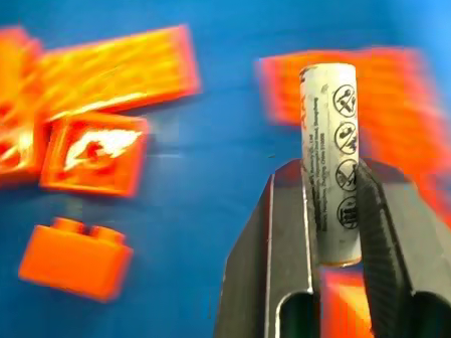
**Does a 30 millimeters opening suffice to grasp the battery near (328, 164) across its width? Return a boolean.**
True

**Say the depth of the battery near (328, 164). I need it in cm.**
9.3 centimeters.

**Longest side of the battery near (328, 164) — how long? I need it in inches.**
1.9 inches.

